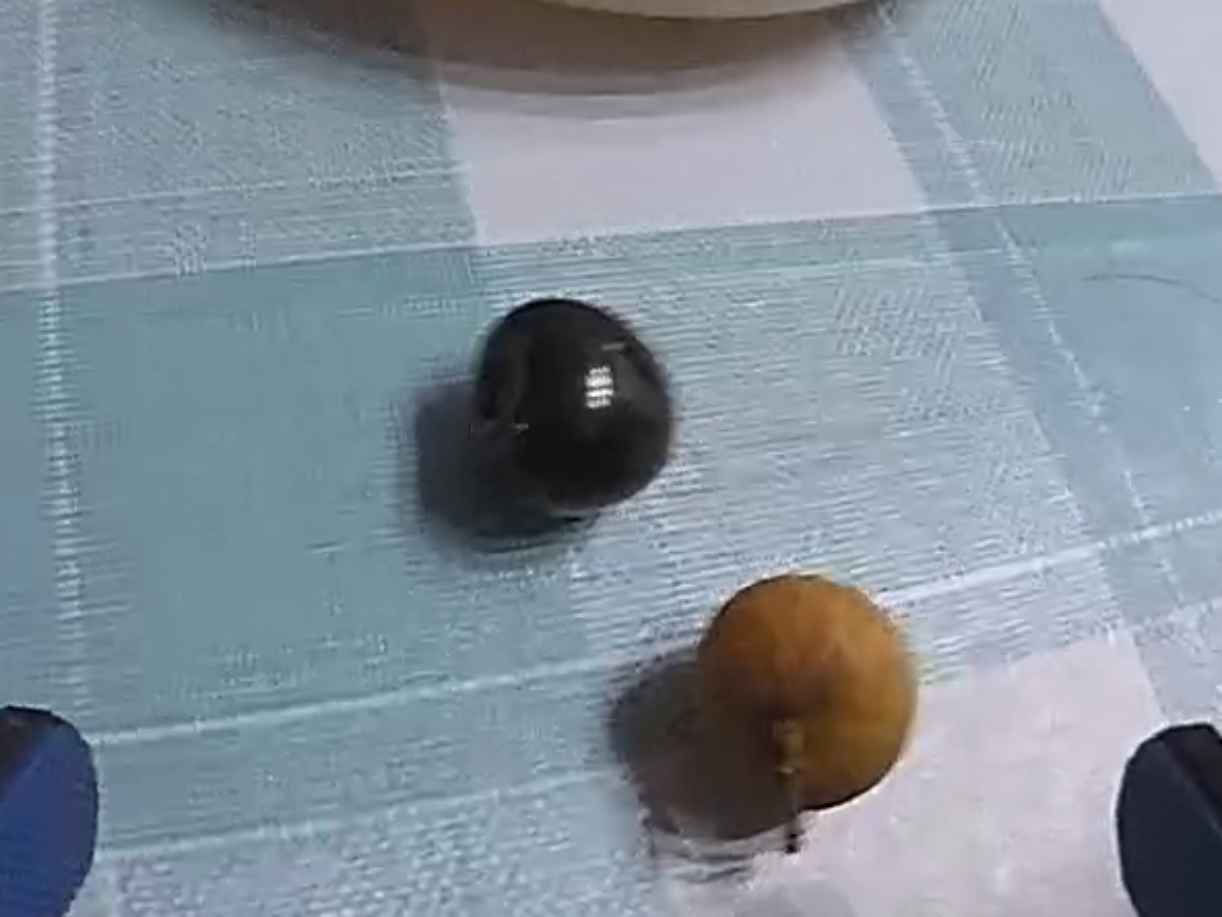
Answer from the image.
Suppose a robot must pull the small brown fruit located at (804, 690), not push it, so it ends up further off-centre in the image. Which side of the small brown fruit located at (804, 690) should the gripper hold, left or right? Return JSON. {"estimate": "right"}
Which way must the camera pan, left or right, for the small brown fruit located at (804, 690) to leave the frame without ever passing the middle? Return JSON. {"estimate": "left"}
